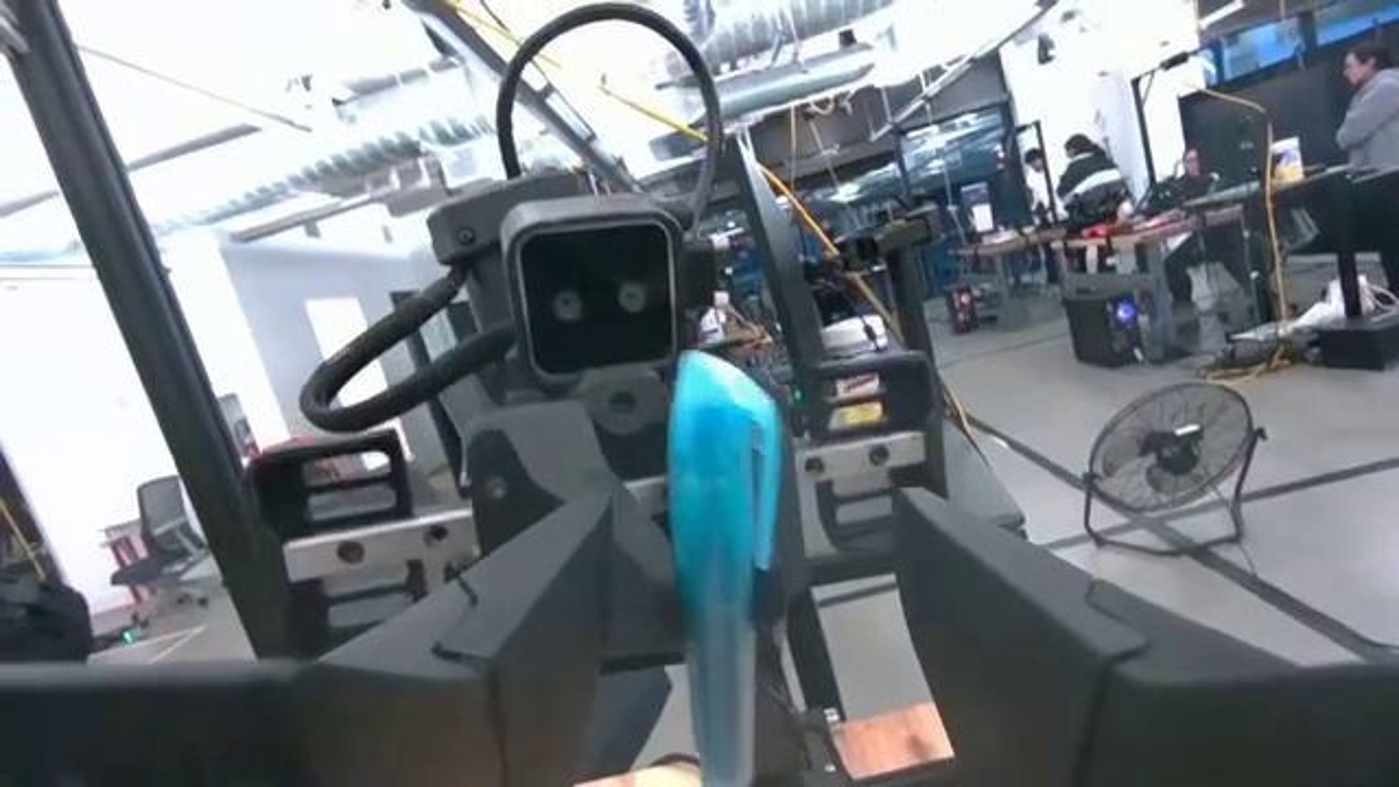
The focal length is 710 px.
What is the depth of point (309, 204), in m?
5.214
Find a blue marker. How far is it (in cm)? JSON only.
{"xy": [726, 425], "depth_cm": 9.4}
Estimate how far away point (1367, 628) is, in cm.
186.3
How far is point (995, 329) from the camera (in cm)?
605.9
